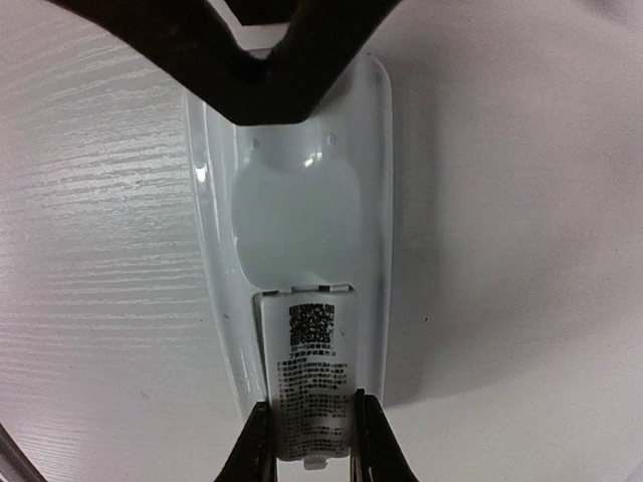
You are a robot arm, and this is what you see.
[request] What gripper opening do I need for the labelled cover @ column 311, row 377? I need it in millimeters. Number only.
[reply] 24
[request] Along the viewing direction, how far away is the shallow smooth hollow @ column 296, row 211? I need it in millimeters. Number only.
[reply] 76
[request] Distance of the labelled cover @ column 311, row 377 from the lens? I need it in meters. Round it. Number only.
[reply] 0.08
